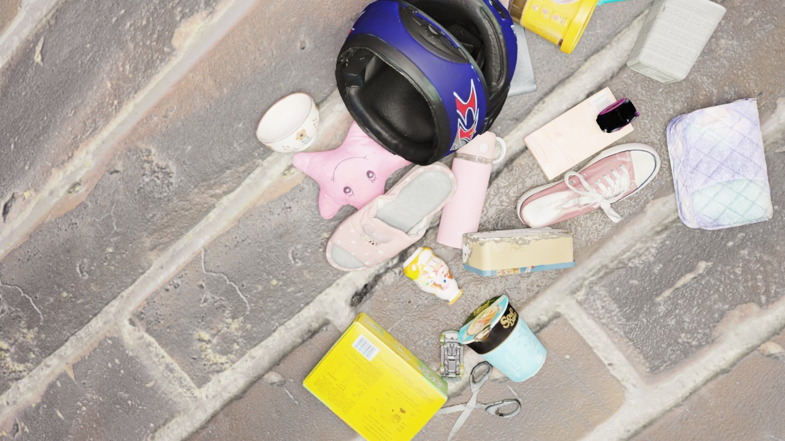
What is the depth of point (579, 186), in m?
0.855
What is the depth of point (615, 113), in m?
0.863
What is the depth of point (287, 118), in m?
0.930
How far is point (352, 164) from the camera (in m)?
0.922
